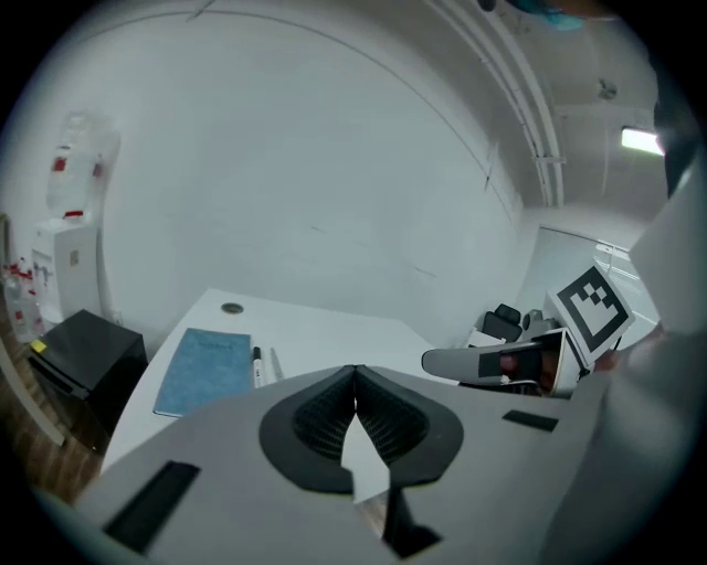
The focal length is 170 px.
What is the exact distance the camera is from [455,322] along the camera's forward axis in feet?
5.218

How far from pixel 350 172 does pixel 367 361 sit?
0.820m

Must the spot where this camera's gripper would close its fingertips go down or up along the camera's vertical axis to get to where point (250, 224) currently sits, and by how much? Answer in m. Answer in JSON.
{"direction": "up", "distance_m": 0.308}

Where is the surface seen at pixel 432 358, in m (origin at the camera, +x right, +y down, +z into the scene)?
(0.079, 0.075, 0.147)

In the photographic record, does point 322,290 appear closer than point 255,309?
No

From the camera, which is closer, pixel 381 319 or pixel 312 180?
pixel 312 180

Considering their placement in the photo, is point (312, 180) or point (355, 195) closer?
point (312, 180)

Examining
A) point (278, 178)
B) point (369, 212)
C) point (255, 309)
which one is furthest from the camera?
point (369, 212)

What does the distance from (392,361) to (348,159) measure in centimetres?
89.2

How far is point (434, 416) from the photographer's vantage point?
50 mm

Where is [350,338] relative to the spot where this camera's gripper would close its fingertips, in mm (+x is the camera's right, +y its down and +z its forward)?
(-15, 136, 441)

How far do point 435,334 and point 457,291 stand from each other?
1.529 feet

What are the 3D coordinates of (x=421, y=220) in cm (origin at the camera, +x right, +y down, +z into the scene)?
(44.3, -40.5, 99.3)

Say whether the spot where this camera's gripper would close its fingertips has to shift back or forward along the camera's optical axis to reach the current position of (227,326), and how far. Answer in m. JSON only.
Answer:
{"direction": "forward", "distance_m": 0.252}

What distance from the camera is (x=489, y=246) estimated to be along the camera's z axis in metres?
1.466

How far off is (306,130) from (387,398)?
934 mm

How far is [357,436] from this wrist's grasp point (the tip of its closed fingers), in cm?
25.0

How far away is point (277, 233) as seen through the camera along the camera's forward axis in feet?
2.298

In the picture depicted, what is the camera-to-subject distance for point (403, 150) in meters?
0.789

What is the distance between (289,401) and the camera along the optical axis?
6.3cm

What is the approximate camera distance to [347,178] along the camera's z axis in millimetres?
736

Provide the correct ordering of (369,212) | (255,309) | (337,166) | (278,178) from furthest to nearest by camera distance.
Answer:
(369,212)
(337,166)
(278,178)
(255,309)

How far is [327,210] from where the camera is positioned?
2.476 feet

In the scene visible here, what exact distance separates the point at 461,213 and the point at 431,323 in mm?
969

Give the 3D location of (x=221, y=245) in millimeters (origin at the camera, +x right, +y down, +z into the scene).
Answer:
(-576, -164, 614)

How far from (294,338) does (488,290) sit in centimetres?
228.8

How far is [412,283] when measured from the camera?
113.1cm
